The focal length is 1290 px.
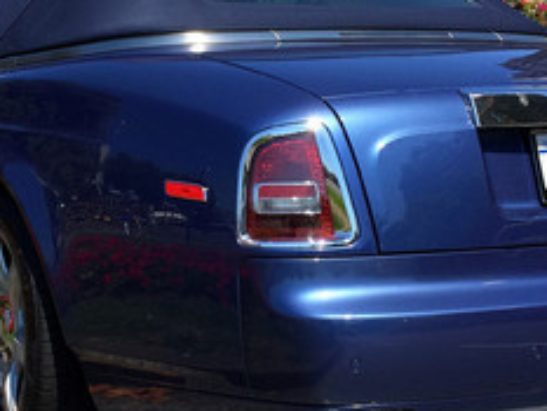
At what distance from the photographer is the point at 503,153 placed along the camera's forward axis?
312 centimetres

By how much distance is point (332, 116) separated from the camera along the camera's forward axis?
9.83 ft

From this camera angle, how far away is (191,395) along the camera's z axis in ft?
10.2

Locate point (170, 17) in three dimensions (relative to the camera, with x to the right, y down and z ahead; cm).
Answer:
(-30, -55, 378)

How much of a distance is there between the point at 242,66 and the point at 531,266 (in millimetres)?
868

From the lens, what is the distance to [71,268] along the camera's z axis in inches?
133

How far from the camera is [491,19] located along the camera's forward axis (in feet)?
14.3

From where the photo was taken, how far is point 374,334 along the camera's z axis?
9.40 ft

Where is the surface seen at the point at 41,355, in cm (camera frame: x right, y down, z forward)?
(-64, 41, 353)

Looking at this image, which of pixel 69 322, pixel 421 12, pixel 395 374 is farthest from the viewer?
pixel 421 12

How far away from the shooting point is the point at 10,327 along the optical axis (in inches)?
148

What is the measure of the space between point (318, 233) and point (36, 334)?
3.31 feet

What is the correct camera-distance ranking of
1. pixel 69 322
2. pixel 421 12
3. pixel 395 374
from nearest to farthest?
1. pixel 395 374
2. pixel 69 322
3. pixel 421 12

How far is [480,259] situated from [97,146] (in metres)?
1.02

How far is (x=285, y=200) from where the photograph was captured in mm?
2935

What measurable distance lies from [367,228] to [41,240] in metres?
0.99

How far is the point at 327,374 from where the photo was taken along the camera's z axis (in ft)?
9.34

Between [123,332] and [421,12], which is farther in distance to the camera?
[421,12]

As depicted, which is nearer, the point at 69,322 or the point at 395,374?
the point at 395,374

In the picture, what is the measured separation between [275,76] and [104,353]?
2.73ft

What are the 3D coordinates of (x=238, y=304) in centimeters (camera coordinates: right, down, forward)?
(-8, 22, 294)

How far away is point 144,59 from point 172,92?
30 cm
